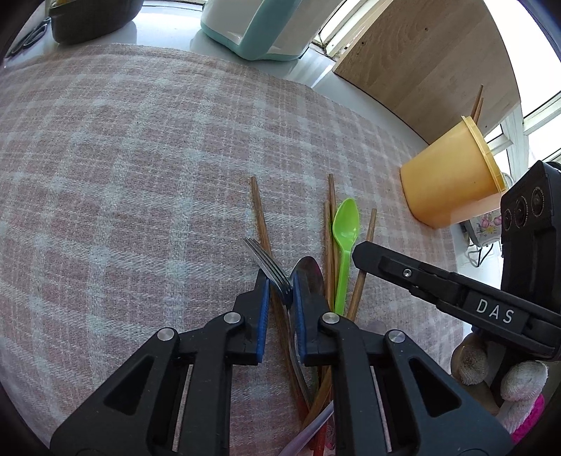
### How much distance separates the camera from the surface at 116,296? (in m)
0.087 m

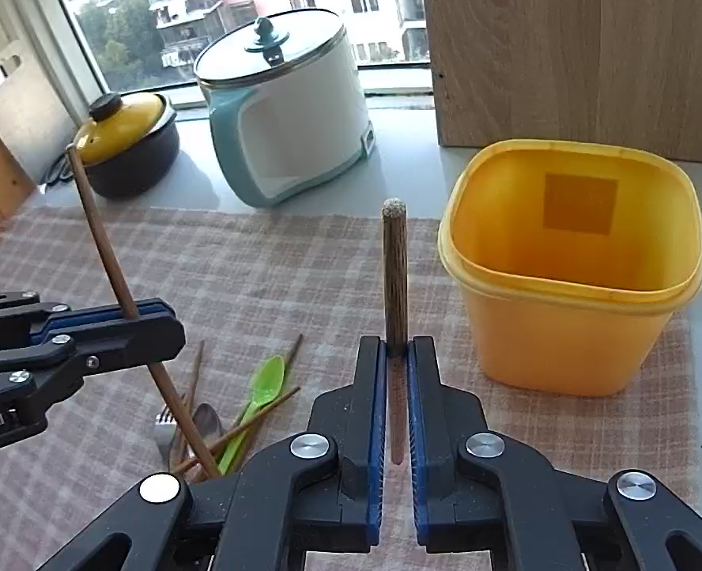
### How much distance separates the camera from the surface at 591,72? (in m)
0.396 m

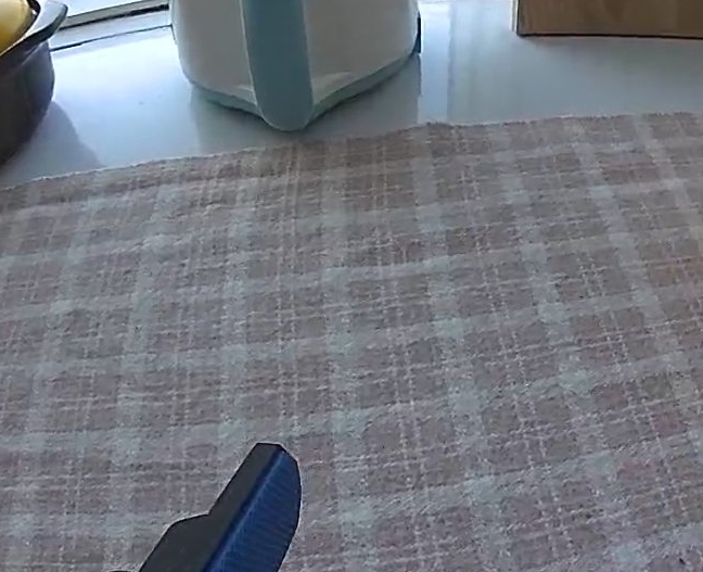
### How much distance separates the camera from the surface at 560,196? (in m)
0.343 m

